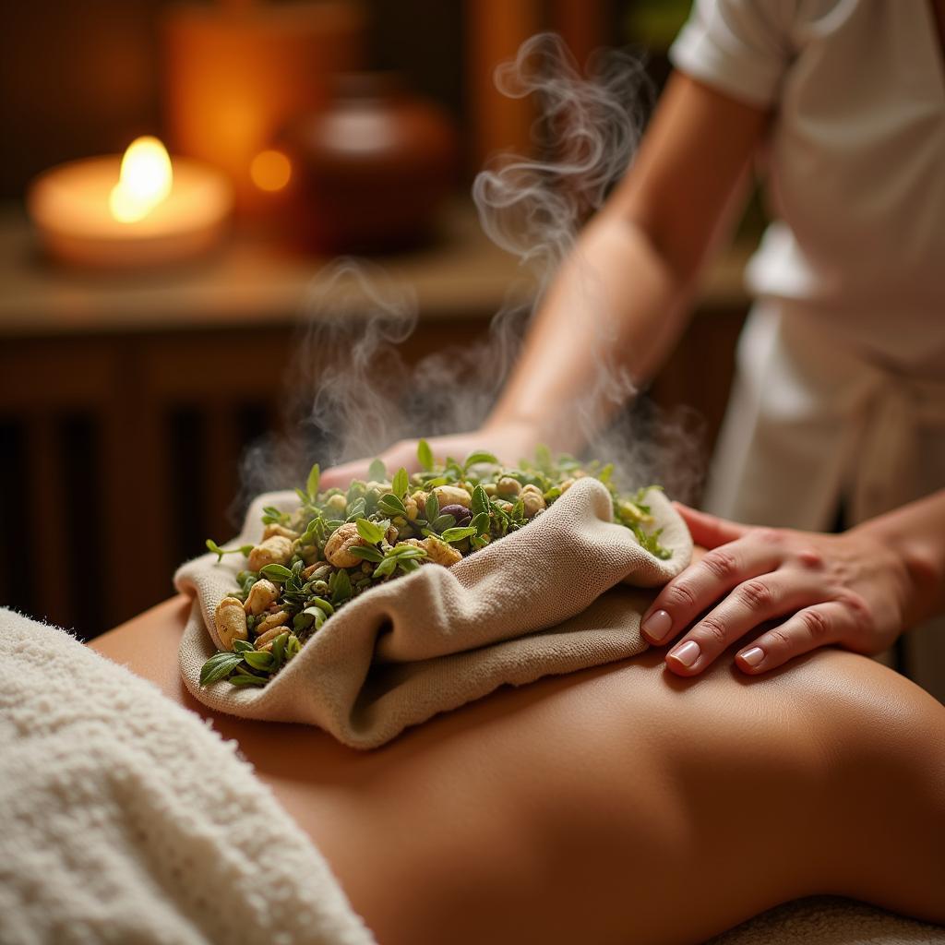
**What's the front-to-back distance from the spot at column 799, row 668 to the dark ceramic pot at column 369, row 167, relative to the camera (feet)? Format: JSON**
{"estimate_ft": 2.3}

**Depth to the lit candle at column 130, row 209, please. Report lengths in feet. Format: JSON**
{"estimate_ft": 5.4}

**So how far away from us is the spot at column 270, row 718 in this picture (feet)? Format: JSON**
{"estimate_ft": 2.9}

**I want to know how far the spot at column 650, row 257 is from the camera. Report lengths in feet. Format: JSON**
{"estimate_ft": 3.9}

